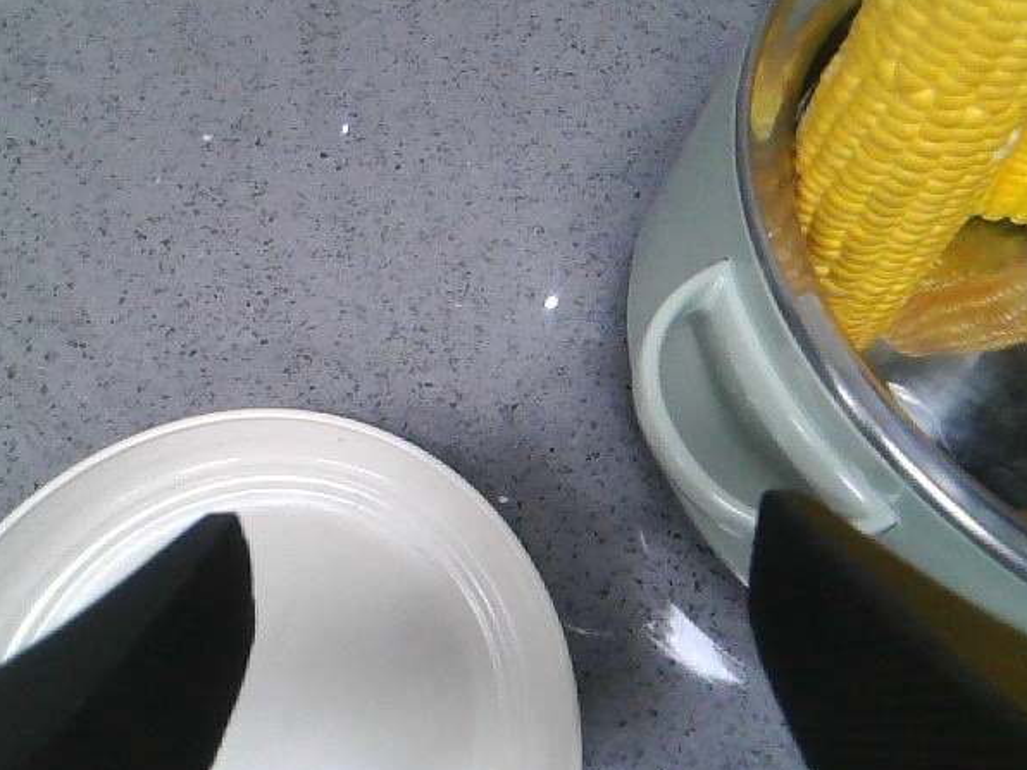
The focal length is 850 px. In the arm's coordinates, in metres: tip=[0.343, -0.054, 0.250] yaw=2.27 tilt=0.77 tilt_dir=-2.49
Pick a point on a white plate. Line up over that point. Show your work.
White plate: pixel (410, 664)
Where the gripper would land: (456, 633)
Error right in the image ≈ -0.015 m
Error up in the image ≈ -0.010 m
Image right, in the arm's axes = (cos(yaw), sin(yaw)) = (cos(2.27), sin(2.27)) = (-0.644, 0.765)
Image up, in the arm's axes = (-sin(yaw), cos(yaw)) = (-0.765, -0.644)
Move = error right × image right + error up × image up = -0.015 × (-0.644, 0.765) + (-0.010) × (-0.765, -0.644) = (0.017, -0.005) m
Goal = tip + move = (0.343, -0.054) + (0.017, -0.005) = (0.360, -0.059) m
Distance to move = √(0.017² + (-0.005)²) = 0.018 m
Lined up before the move (within 0.02 m)? 0.018 < 0.02, so yes
